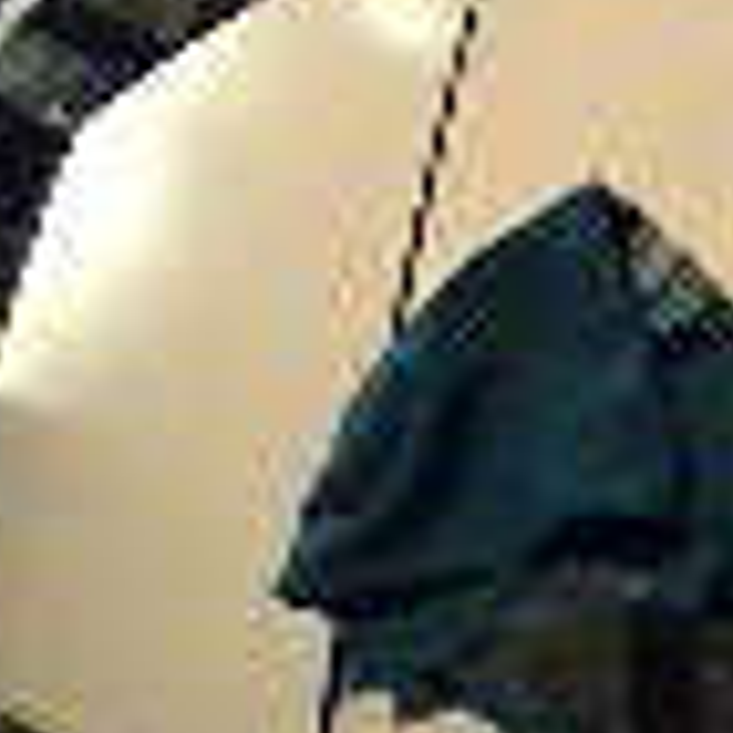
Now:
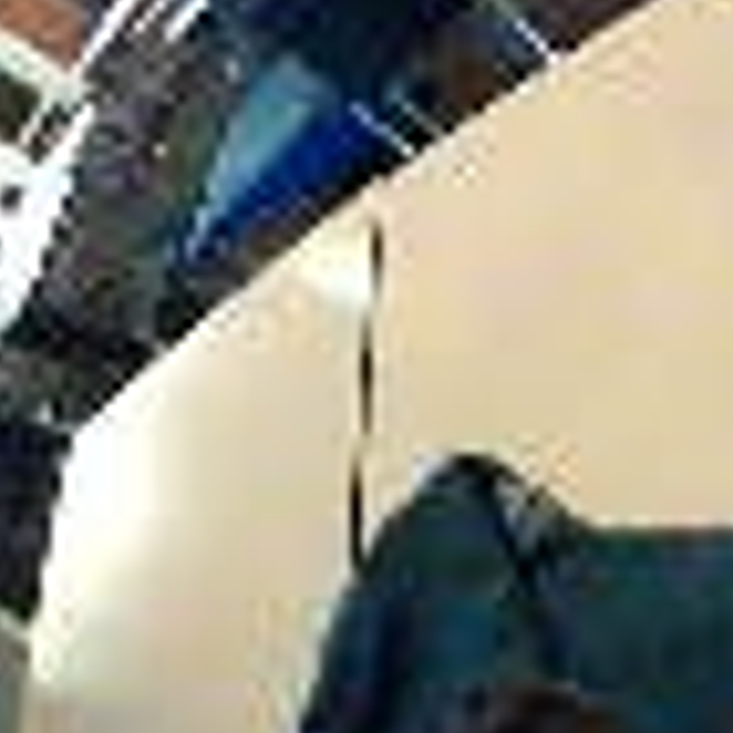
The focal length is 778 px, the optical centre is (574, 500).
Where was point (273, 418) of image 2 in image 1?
[321, 118]
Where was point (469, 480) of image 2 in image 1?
[600, 223]
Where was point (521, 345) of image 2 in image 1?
[672, 78]
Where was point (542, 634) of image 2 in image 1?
[672, 454]
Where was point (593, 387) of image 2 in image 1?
out of view
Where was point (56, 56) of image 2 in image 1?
out of view
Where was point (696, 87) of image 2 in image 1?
out of view
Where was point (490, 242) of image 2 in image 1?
out of view
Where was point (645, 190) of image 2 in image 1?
out of view
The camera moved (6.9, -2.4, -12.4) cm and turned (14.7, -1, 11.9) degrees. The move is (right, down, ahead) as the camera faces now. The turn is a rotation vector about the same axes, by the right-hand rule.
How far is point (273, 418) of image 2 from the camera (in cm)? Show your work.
Same point in image 1: (321, 118)
Lens distortion: too large to triangulate
Estimated depth ≈ 82.9 cm
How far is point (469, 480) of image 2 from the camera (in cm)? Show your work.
Same point in image 1: (600, 223)
Lens distortion: too large to triangulate
Estimated depth ≈ 49.9 cm
